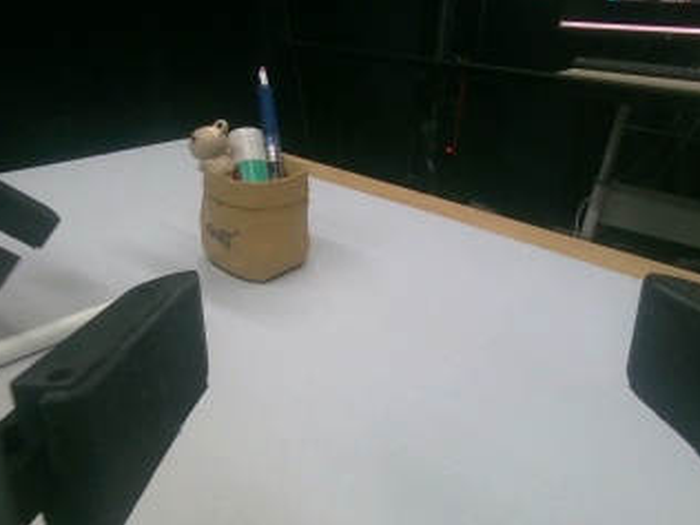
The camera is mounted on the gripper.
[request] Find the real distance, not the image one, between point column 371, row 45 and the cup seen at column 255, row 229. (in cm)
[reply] I get 138.3 centimeters.
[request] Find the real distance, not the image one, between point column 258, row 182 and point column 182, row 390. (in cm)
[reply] I get 24.8 centimeters.
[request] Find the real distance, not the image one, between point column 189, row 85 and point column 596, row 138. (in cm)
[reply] I get 135.5 centimeters.
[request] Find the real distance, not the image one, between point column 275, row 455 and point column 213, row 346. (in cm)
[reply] I get 9.1 centimeters.
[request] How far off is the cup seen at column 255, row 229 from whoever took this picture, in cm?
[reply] I'd say 33.2 centimeters.
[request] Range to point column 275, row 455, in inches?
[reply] Roughly 8.6 inches from the viewpoint.
